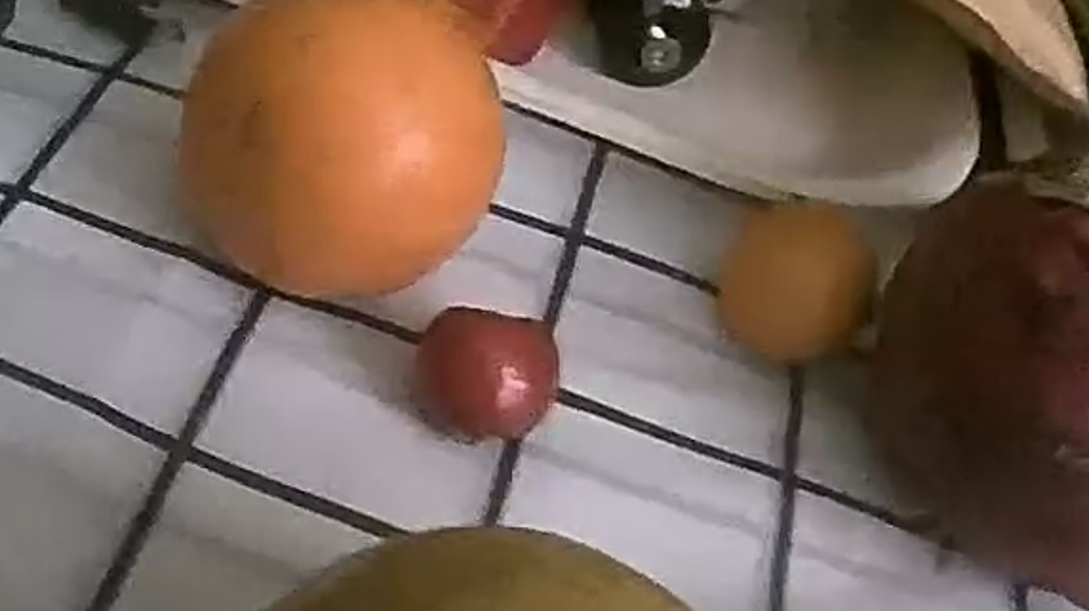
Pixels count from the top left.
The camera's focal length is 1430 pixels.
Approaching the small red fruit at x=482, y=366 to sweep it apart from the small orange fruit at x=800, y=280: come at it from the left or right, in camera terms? Right.
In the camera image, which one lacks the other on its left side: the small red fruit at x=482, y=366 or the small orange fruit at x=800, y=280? The small red fruit.
